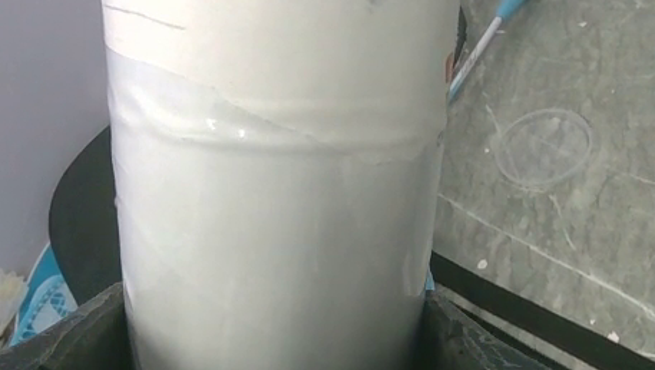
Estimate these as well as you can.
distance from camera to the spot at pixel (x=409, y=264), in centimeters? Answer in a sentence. The spot at pixel (x=409, y=264) sits 11.3 cm from the camera.
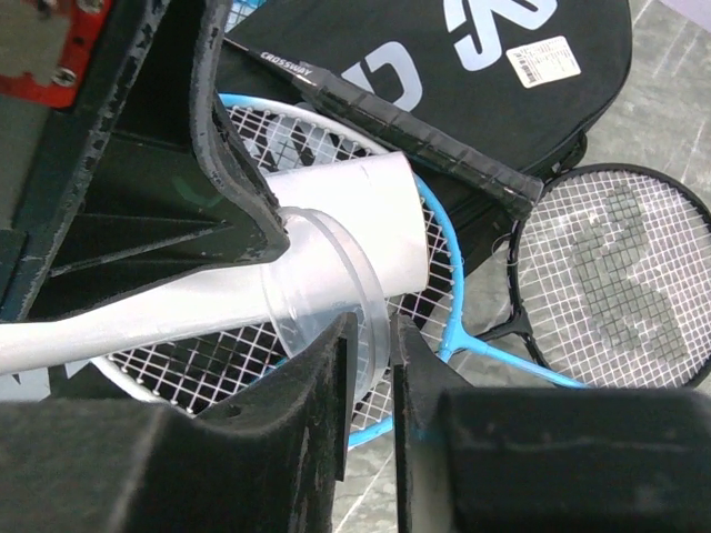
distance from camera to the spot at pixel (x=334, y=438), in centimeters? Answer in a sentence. The spot at pixel (x=334, y=438) sits 10.3 cm from the camera.
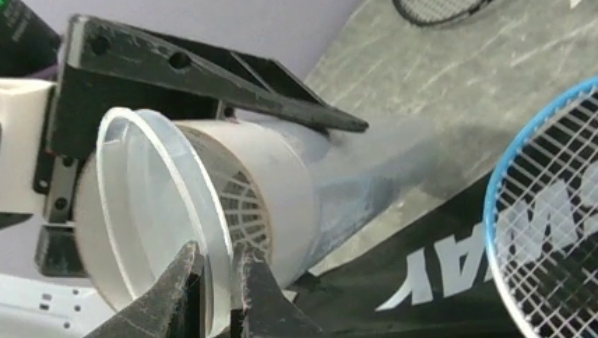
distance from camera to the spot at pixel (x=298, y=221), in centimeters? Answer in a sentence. The spot at pixel (x=298, y=221) sits 18.9 cm from the camera.
